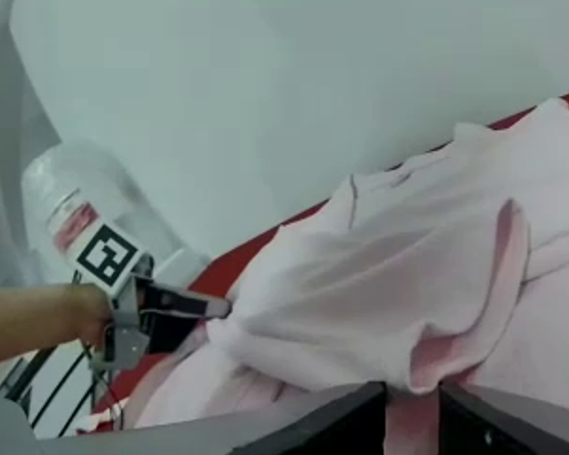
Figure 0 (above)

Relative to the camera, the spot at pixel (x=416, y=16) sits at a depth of 13 inches.
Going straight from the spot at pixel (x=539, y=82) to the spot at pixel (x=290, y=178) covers 19 inches.
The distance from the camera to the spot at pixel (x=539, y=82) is 11 inches.
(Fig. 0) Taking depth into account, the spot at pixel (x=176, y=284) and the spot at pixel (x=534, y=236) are 34 inches apart.
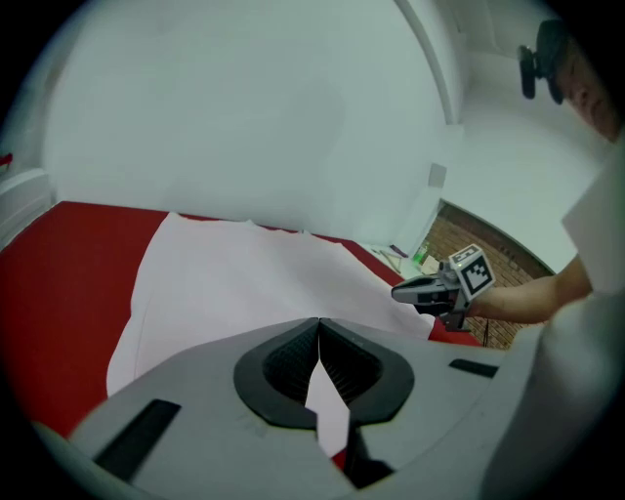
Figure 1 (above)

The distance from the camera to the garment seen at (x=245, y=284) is 8 inches.
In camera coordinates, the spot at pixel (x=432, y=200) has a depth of 44 inches.
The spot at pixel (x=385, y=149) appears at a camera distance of 24 inches.
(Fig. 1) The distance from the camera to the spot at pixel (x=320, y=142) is 17 inches.
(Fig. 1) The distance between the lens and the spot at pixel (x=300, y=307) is 9 inches.
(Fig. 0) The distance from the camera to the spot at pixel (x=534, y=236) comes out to 4 inches.
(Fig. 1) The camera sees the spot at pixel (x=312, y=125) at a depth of 15 inches.
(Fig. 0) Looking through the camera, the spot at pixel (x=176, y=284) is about 33 inches away.
